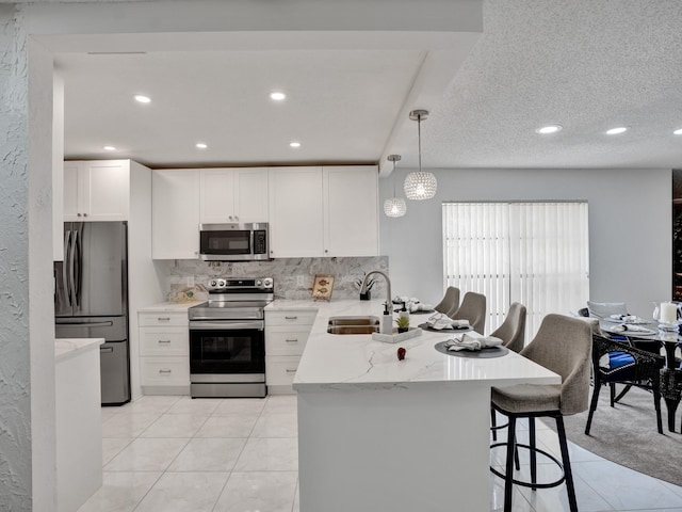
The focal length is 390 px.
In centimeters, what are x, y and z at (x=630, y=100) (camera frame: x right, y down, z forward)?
(196, -105, 267)

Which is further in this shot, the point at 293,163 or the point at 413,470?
the point at 293,163

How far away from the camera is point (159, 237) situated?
172 inches

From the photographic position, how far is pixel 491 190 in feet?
15.9

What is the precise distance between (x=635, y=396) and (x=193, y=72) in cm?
460

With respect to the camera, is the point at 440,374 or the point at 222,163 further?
the point at 222,163

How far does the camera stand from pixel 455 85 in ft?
8.00

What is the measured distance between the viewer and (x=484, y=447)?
1685 millimetres

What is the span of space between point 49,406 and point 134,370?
2.51 meters

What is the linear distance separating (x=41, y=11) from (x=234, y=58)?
2.65ft

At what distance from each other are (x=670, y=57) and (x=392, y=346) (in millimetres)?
2121

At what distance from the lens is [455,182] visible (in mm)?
4832

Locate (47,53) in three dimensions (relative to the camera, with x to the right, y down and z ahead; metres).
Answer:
(-1.27, -0.87, 1.71)

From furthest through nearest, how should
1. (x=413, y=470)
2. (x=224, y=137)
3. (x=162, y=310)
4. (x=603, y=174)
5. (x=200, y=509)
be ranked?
(x=603, y=174)
(x=162, y=310)
(x=224, y=137)
(x=200, y=509)
(x=413, y=470)

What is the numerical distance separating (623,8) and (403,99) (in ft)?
4.11

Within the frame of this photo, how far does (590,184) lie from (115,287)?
554 cm

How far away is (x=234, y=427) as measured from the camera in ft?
10.9

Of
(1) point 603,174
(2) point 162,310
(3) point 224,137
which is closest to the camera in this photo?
(3) point 224,137

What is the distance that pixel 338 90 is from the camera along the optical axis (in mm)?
2482

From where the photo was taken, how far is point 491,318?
4816mm

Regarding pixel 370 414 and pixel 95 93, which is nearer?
pixel 370 414

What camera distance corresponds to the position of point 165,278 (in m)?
4.68

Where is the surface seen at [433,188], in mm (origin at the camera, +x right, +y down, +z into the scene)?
(627, -460, 2678)
